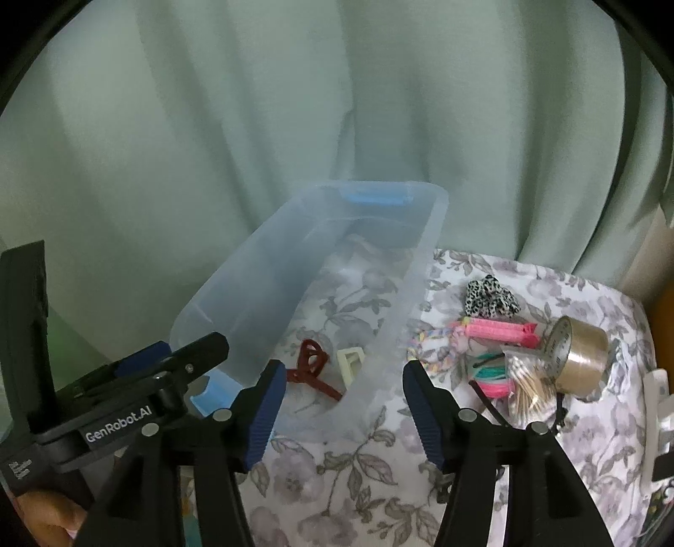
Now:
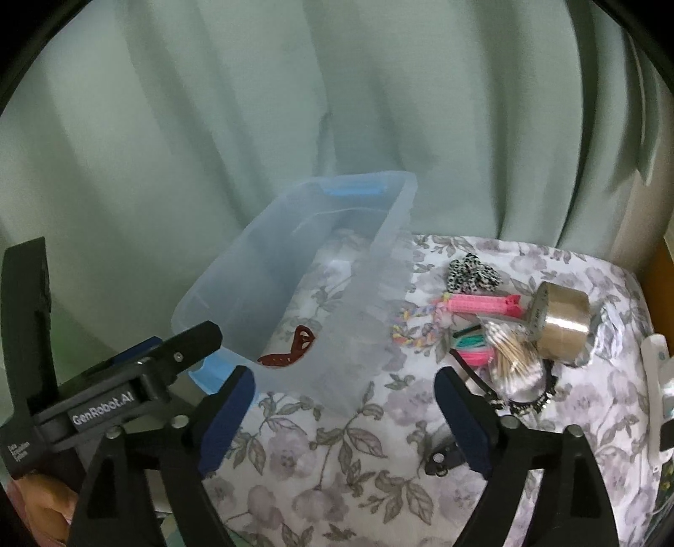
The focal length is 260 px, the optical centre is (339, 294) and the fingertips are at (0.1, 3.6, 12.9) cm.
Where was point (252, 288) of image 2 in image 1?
[258, 295]
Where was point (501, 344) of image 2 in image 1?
[522, 379]
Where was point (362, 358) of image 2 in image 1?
[375, 380]
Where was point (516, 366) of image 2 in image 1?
[535, 402]
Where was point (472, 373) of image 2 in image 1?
[489, 404]
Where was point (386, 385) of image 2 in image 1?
[399, 411]
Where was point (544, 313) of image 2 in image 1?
[560, 346]
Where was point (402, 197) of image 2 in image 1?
[434, 214]
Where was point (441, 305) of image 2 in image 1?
[459, 329]
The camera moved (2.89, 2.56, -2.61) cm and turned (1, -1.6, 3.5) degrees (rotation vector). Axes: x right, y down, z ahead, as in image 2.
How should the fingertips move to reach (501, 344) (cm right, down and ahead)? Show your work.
In image 1: (522, 379)
Lens distortion: too large to triangulate
Depth by eye ≈ 21.4 cm
Right of the camera ≈ 15.6 cm
Down from the camera ≈ 4.8 cm
From the fingertips = (right, down, depth) - fingertips = (15.6, 4.8, 21.4) - (0.1, 3.6, 12.9) = (15.5, 1.2, 8.5) cm
If I closed now, would that point be between the fingertips? no
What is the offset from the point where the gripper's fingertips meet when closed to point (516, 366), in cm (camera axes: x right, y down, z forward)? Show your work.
In image 1: (535, 402)
Lens distortion: too large to triangulate
Depth by eye ≈ 19.9 cm
Right of the camera ≈ 16.8 cm
Down from the camera ≈ 6.8 cm
From the fingertips = (right, down, depth) - fingertips = (16.8, 6.8, 19.9) - (0.1, 3.6, 12.9) = (16.7, 3.2, 7.0) cm
If I closed now, would that point be between the fingertips? no
